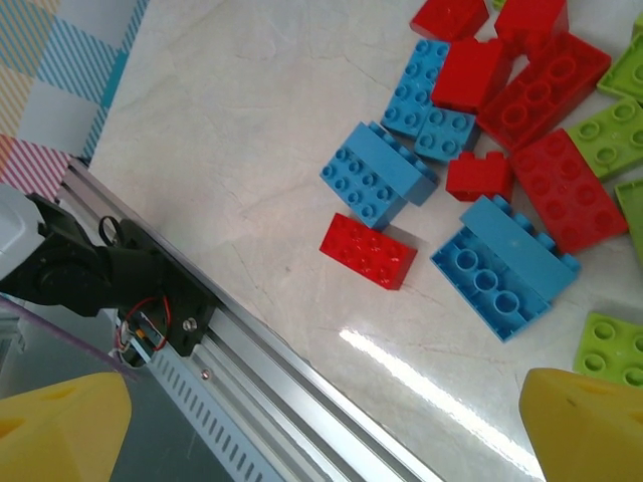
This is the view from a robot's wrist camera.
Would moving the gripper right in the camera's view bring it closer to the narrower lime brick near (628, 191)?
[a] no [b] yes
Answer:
b
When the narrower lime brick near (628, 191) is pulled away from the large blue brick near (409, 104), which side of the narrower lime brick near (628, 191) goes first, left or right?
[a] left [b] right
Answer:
b
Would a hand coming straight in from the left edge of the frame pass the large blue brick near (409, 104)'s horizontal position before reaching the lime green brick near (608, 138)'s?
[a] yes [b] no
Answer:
a
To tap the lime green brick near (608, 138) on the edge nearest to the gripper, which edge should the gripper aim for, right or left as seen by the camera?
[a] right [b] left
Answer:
b
